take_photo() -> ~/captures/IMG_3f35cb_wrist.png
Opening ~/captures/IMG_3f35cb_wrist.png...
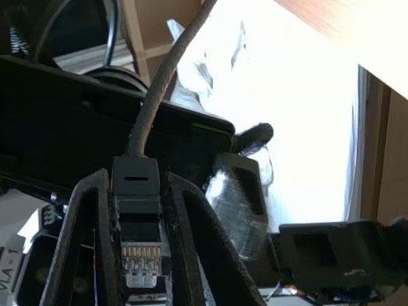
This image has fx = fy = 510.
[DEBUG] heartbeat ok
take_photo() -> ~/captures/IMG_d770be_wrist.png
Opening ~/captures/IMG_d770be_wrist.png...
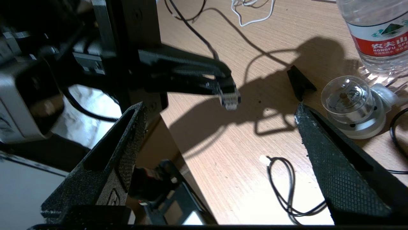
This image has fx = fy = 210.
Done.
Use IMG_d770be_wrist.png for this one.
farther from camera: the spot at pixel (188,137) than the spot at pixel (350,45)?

Yep

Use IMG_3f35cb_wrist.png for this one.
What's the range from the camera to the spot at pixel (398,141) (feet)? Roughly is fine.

5 feet

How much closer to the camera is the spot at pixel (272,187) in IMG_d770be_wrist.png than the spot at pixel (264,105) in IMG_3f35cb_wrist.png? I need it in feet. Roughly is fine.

6 feet

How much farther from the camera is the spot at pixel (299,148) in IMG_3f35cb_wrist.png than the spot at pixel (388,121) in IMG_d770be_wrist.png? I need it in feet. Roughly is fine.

5 feet

